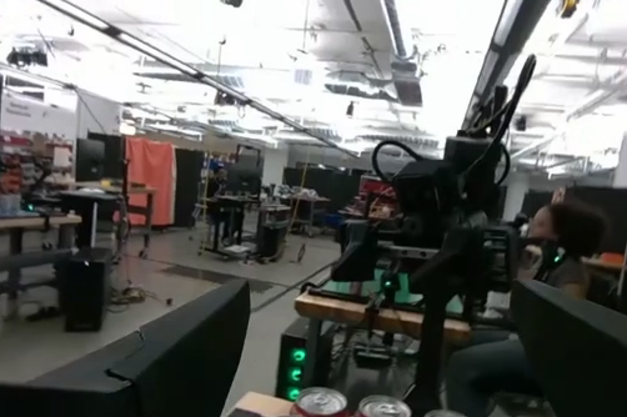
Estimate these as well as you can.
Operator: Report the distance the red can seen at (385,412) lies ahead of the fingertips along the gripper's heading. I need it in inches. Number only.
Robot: 9
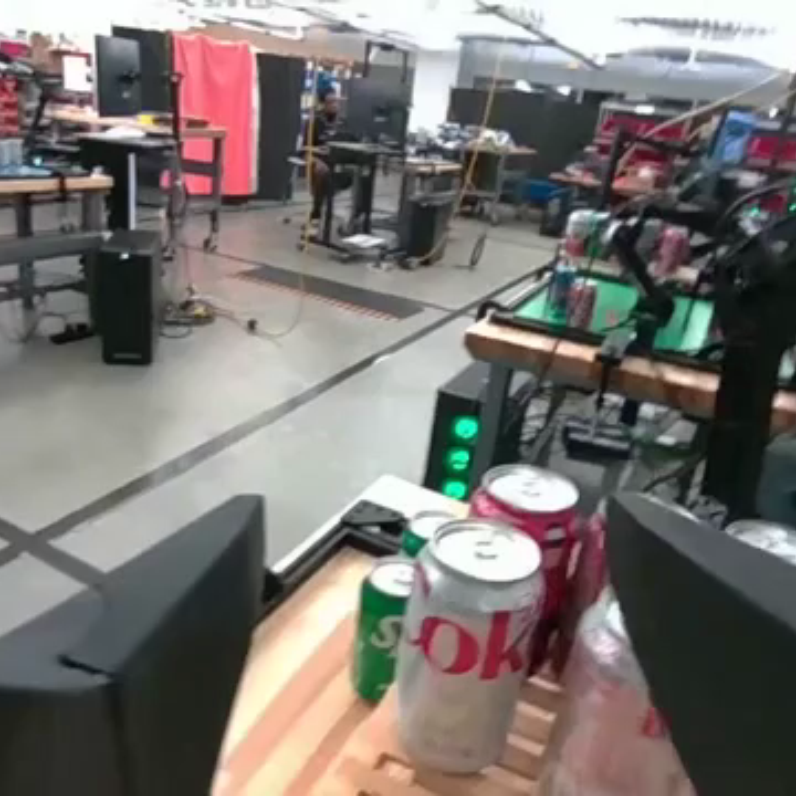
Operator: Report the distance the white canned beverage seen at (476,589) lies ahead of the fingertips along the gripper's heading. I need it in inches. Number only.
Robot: 7
